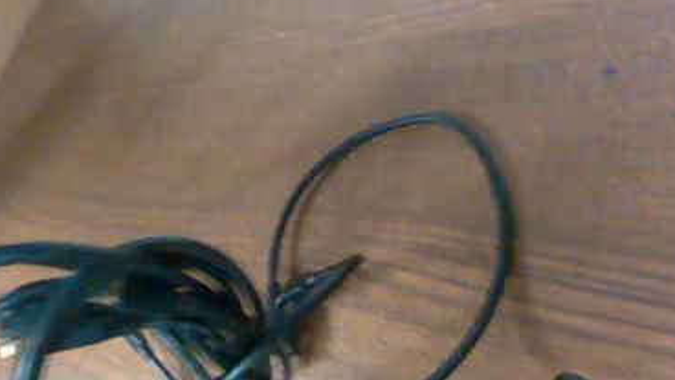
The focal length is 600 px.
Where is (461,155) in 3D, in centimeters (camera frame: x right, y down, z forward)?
(6.5, -1.9, 33.5)

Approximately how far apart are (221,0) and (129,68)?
134 millimetres

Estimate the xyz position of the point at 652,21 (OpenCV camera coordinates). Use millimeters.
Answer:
(149, -81, 309)

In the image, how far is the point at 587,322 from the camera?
264 mm

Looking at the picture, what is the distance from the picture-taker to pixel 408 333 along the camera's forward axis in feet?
1.001

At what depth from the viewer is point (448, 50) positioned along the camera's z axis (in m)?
0.373

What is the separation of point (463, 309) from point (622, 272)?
69 millimetres

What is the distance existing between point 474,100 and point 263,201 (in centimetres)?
15.1

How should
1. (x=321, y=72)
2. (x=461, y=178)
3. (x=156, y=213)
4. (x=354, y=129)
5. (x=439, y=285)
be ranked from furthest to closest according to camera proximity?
(x=156, y=213), (x=321, y=72), (x=354, y=129), (x=461, y=178), (x=439, y=285)

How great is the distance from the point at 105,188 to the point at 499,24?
1.212 feet

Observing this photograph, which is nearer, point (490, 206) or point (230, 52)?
point (490, 206)

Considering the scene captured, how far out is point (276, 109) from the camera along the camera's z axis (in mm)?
443

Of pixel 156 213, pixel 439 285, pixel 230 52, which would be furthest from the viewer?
pixel 230 52

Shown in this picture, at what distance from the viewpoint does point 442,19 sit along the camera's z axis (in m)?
0.388

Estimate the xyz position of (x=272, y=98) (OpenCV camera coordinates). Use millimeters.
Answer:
(-50, -70, 452)

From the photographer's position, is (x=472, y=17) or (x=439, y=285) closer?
(x=439, y=285)

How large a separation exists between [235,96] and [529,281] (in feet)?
0.933

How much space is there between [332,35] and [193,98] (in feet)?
0.483

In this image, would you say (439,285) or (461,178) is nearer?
(439,285)

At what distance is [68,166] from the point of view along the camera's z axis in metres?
0.600

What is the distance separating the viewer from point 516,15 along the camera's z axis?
14.02 inches

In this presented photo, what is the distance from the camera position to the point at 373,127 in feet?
1.231

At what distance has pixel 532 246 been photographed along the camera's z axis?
0.291m
